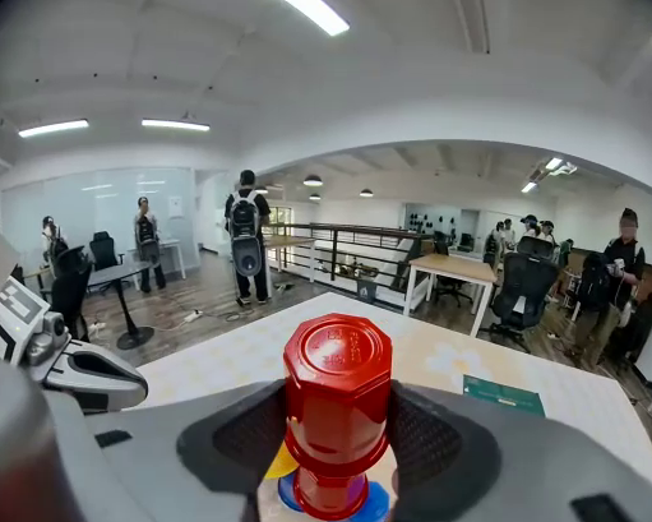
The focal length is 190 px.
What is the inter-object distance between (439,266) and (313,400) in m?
1.909

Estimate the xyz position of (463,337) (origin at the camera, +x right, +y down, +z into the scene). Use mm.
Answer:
(427, 226, 479)

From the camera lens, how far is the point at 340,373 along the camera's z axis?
6.6 cm

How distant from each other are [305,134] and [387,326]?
3250 mm

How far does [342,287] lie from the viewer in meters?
2.837

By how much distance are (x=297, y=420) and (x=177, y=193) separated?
495.5cm

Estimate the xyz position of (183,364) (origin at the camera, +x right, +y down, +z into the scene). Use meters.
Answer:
(-0.339, 0.226, 0.354)

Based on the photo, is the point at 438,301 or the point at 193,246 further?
the point at 193,246

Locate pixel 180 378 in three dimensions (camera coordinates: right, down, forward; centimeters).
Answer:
(-31.8, 23.6, 31.2)

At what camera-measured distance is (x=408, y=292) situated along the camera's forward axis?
1.769m

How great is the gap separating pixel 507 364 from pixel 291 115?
3991 mm

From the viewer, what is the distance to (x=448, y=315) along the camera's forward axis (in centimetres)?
208.1

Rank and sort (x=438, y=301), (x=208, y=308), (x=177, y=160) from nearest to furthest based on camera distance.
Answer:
(x=208, y=308) → (x=438, y=301) → (x=177, y=160)

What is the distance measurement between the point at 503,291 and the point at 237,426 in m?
2.131

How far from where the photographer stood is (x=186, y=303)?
2.247m

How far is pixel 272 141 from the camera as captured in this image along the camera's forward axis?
3399 mm

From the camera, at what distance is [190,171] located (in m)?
3.713

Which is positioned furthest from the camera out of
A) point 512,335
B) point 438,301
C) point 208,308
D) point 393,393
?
point 438,301

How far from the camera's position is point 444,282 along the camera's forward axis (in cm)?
262.6

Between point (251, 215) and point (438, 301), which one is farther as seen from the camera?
point (438, 301)

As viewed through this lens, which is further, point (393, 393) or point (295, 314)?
point (295, 314)

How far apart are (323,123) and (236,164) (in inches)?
105.60

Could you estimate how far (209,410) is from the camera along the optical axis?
0.049 meters
